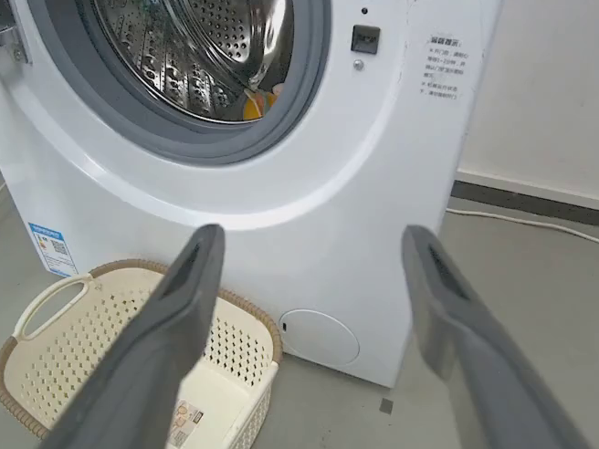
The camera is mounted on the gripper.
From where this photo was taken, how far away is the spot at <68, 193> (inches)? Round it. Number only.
24
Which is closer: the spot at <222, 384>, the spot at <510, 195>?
spot at <222, 384>
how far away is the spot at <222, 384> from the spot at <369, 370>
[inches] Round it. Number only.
8
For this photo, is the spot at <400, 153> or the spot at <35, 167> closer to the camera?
spot at <400, 153>
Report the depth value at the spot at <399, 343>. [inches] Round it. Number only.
22
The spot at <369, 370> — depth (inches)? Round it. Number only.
24
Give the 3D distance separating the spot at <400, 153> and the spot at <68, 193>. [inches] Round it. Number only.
18
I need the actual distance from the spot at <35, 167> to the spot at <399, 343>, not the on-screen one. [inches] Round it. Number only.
21
